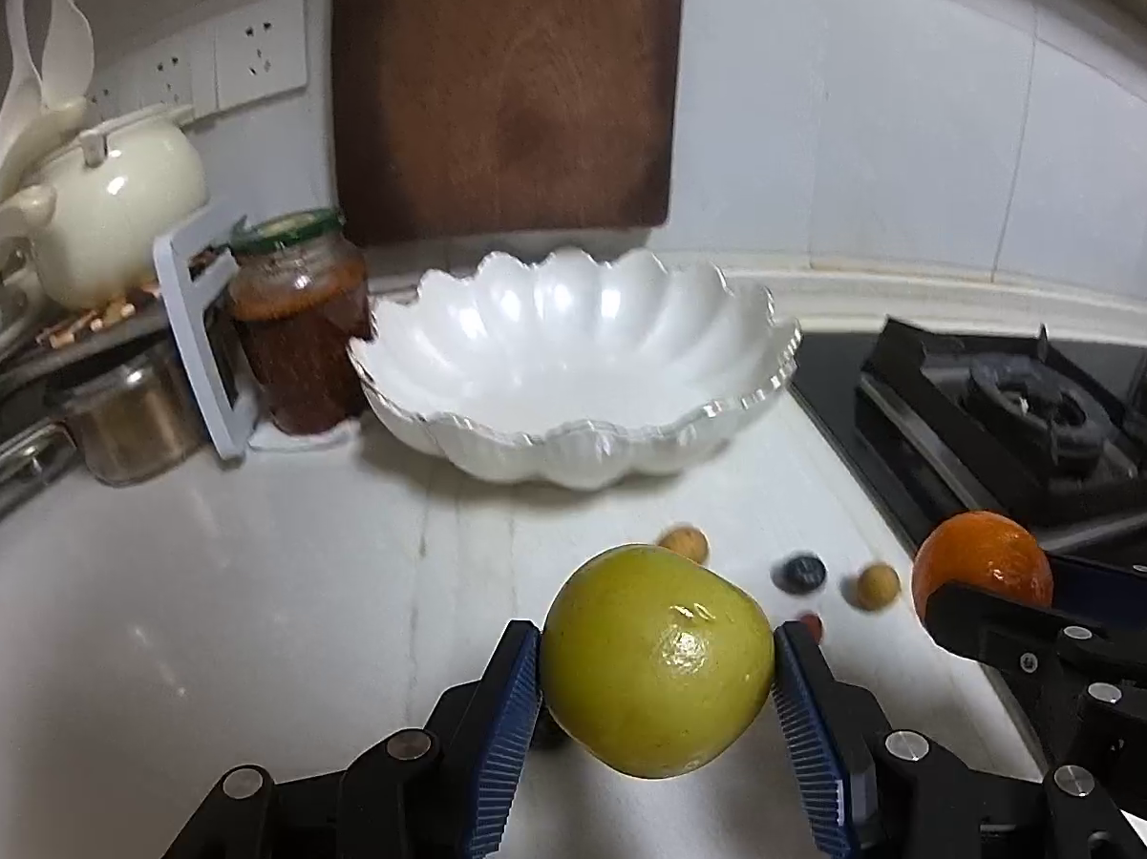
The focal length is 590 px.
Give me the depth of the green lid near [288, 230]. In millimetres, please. 285mm.
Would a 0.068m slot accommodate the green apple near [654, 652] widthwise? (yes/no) Yes.
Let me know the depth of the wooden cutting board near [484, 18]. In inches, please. 12.5in.
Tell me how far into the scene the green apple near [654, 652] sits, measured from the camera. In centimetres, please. 9.8cm.
